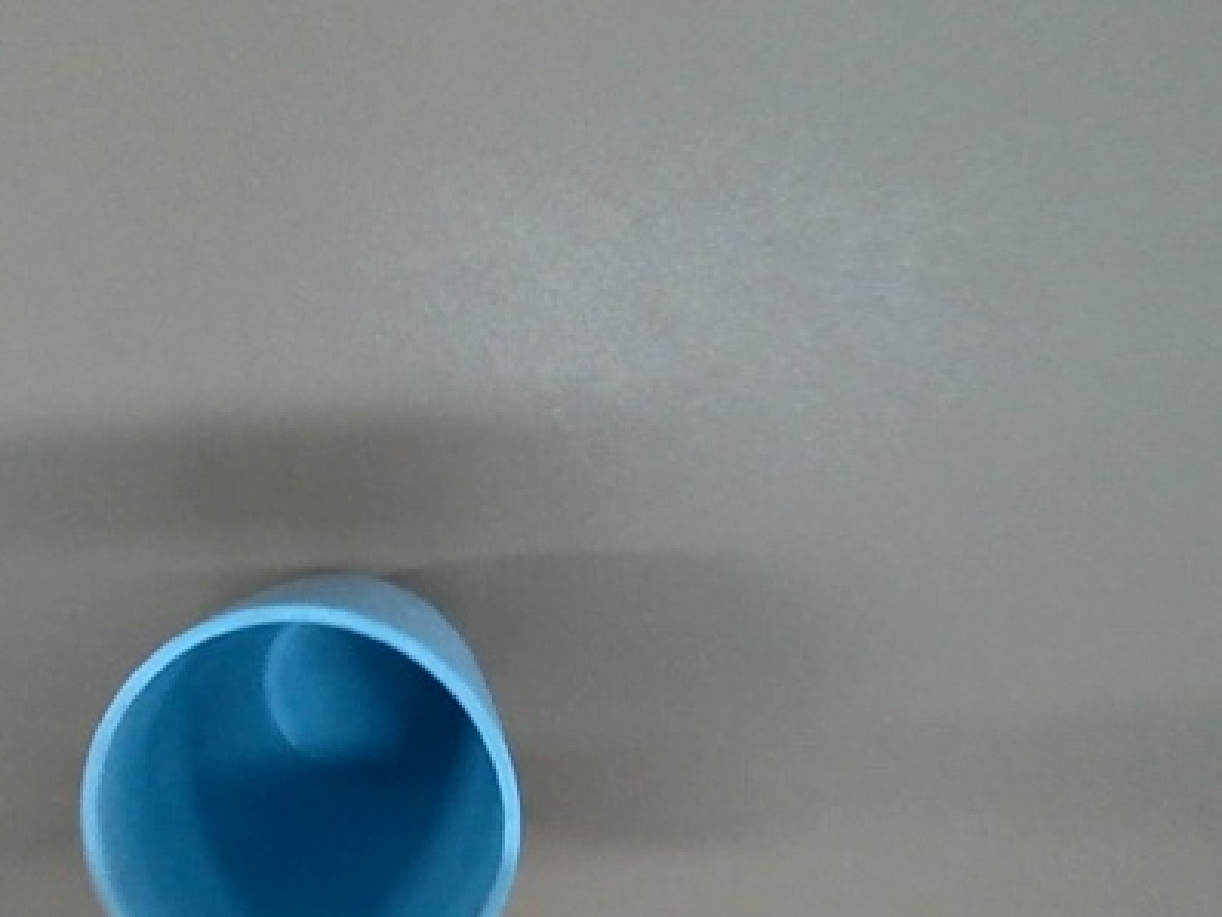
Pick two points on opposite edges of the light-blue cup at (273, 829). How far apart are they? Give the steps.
Actual size ~ 8.2 cm
Edges: (109, 912), (497, 718)
Apparent size = sqrt((497 - 109)**2 + (912 - 718)**2) = 434 px
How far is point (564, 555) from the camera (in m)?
0.310
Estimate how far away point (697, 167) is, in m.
0.291
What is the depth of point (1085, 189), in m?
0.289
